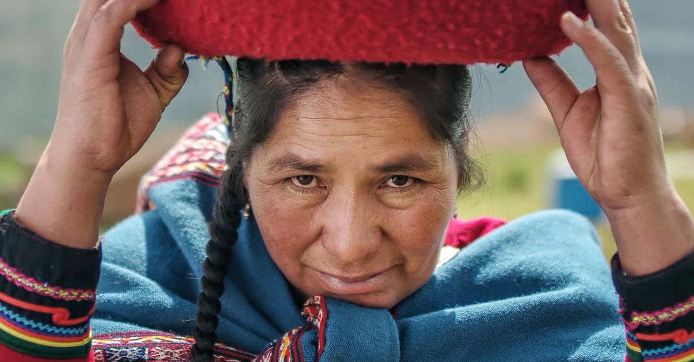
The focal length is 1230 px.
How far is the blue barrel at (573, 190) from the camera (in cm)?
204.1
